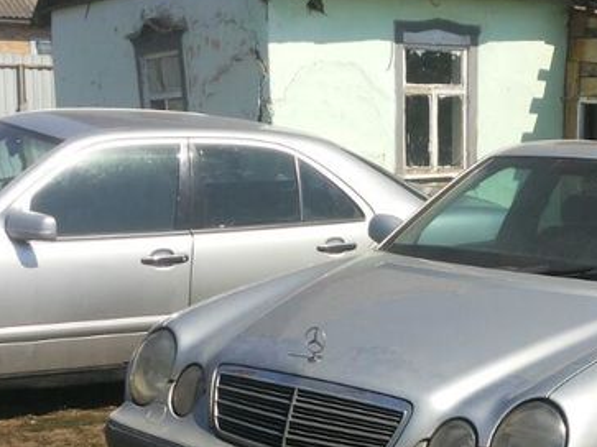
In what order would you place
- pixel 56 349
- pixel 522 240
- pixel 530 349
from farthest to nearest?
1. pixel 56 349
2. pixel 522 240
3. pixel 530 349

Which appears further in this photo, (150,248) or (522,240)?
(150,248)

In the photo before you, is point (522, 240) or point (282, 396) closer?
point (282, 396)

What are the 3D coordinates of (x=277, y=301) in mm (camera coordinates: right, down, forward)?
(-74, 275, 4310)

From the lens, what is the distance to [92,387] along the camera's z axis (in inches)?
284

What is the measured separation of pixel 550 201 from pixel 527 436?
1.69 metres

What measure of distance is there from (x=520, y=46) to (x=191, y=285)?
27.5 ft

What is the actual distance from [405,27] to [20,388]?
7.76 meters

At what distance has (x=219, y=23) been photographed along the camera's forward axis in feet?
42.6

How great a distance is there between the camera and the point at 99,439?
611 cm

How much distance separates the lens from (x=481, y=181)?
5115 mm

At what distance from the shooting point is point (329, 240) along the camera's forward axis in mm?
6752

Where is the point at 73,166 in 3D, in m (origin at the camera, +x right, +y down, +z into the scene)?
(-1.11, -0.27, 6.32)

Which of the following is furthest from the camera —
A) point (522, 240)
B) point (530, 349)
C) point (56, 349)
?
point (56, 349)

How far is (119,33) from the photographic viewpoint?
15.4 metres

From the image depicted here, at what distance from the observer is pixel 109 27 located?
618 inches

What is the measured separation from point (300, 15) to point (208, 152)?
594 centimetres

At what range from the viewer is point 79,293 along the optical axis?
615 cm

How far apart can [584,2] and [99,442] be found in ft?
32.1

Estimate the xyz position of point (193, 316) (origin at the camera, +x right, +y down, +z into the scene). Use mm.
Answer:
(-365, 327, 4322)

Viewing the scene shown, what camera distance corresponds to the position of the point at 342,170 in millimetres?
6948

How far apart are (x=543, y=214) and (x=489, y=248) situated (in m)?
0.27

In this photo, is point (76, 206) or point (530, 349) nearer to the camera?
point (530, 349)
